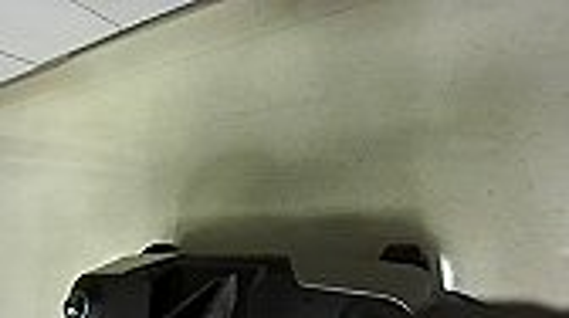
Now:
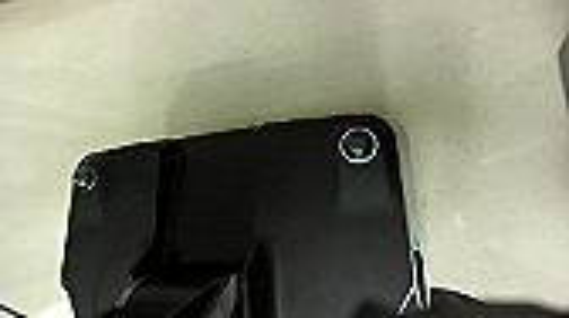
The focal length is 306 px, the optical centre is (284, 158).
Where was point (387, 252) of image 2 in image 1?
out of view
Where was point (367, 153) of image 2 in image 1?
out of view
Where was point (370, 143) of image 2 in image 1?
out of view
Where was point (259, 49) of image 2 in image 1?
[273, 137]
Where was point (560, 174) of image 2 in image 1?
out of view
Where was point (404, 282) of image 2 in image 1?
out of view
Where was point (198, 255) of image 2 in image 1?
out of view
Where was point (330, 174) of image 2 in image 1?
out of view
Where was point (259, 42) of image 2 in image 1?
[273, 130]
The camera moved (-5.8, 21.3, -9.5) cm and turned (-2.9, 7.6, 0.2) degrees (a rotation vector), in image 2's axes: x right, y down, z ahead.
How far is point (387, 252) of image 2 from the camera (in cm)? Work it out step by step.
Match in image 1: out of view, so can't triangulate
Estimated depth ≈ 41.9 cm
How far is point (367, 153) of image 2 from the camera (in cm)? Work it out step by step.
Match in image 1: out of view, so can't triangulate
Estimated depth ≈ 43.9 cm
